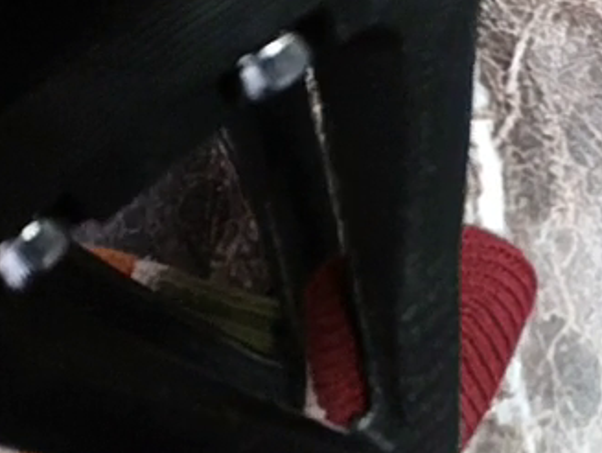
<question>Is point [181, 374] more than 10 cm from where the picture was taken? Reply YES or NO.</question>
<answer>NO</answer>
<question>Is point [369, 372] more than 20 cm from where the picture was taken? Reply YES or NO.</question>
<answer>NO</answer>
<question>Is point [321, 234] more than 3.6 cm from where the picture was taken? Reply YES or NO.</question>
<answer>YES</answer>
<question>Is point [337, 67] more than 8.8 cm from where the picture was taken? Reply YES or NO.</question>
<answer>NO</answer>
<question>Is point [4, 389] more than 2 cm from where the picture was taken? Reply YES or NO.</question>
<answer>YES</answer>
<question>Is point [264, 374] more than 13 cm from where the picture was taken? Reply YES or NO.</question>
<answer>NO</answer>
